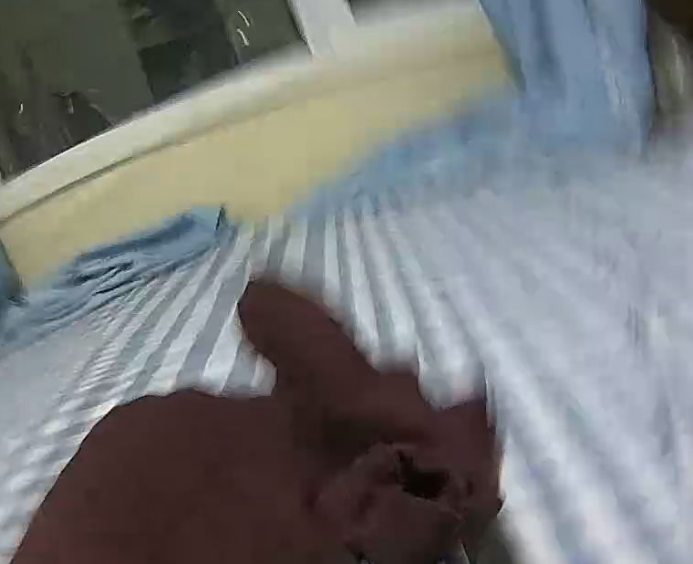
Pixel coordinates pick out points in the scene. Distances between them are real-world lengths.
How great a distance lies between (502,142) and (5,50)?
1111 mm

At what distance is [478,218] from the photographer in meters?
0.760

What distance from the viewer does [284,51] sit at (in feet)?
4.558

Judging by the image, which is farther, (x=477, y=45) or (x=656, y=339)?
(x=477, y=45)

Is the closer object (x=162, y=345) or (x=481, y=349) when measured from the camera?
(x=481, y=349)

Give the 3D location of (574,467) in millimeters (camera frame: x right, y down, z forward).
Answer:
(101, 81, 283)

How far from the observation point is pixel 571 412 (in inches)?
12.92

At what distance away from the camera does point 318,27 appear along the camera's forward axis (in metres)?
1.355

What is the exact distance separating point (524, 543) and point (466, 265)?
0.389 meters

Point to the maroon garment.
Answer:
(249, 494)

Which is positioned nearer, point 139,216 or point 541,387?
point 541,387

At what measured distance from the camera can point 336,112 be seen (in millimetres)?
1317

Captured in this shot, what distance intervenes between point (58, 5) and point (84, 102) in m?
0.242

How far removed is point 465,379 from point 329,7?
1.142 m

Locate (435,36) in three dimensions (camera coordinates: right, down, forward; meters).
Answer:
(0.166, -0.493, 1.287)

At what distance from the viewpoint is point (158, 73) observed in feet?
4.559

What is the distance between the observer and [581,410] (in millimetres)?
325

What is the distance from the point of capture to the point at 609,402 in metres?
0.322
